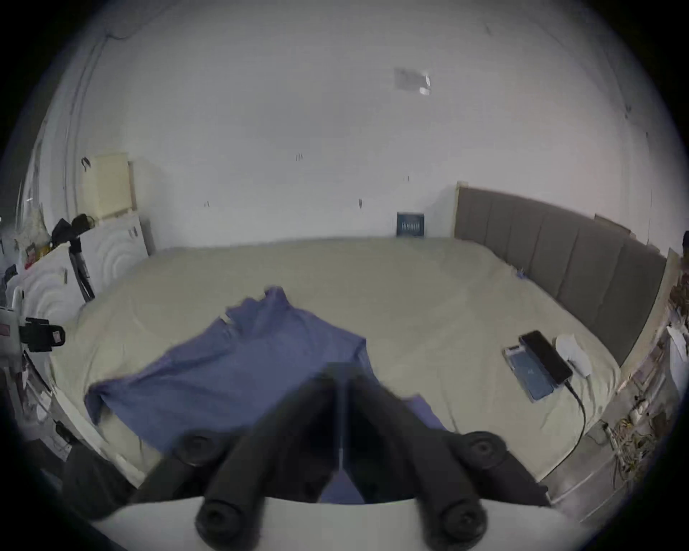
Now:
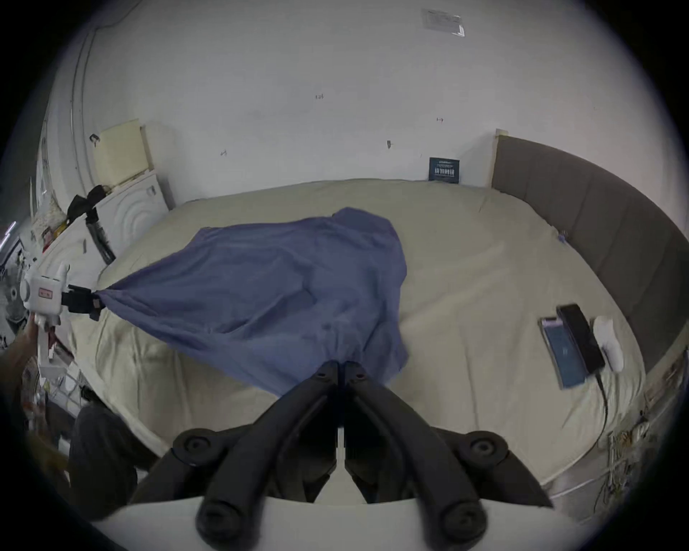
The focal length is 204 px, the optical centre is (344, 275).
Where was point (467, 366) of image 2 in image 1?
[443, 397]
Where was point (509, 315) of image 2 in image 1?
[475, 351]
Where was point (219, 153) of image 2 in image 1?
[200, 203]
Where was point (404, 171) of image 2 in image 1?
[374, 227]
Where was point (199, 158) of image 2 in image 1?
[181, 205]
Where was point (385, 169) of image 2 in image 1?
[356, 227]
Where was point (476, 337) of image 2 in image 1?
[447, 373]
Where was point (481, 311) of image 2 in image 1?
[450, 351]
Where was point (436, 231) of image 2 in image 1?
[405, 286]
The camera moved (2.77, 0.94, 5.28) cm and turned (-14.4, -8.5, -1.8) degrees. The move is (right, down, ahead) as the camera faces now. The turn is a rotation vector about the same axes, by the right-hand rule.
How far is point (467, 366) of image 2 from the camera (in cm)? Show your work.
Match in image 1: (443, 397)
Lens distortion: too large to triangulate
Depth ~ 22.5 cm
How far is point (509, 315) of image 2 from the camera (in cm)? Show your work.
Match in image 1: (475, 351)
Lens distortion: too large to triangulate
Depth ~ 26.8 cm
